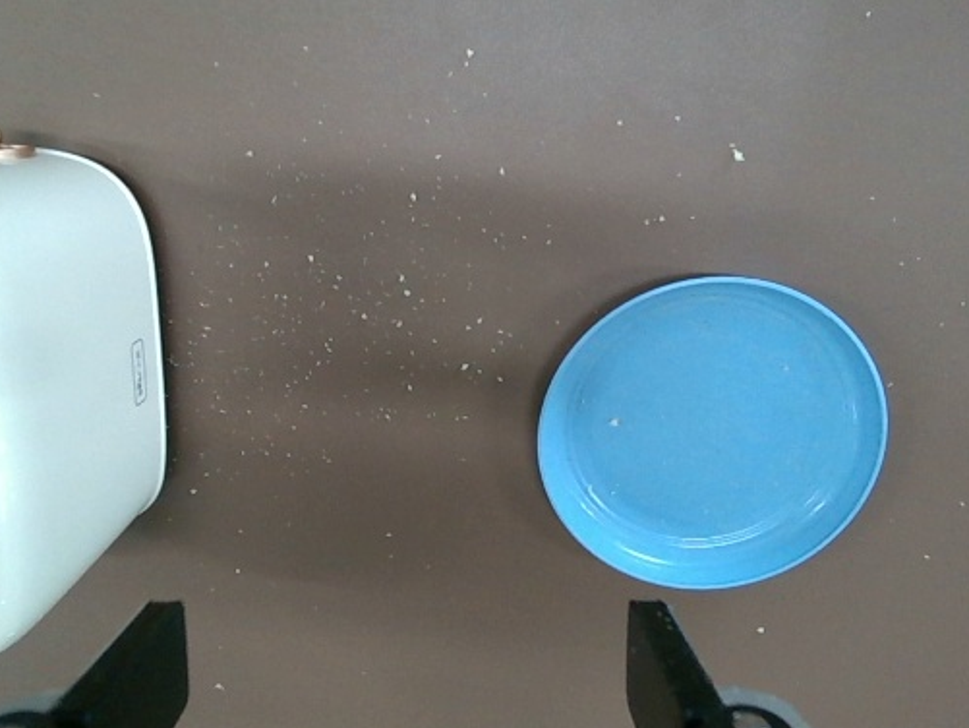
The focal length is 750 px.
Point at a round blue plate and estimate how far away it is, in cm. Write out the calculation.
Pixel: (714, 417)
Opposite edges: (538, 432), (886, 432)
Size in the image = 886 - 538 = 348 px
True size ~ 19.9 cm
Depth = focal length * true size / size in the image = 750 * 19.9 / 348 = 42.9 cm
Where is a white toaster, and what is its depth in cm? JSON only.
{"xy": [0, 430], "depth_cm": 30.6}
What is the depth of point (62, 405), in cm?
34.4
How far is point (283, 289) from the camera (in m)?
0.44
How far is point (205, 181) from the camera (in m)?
0.42
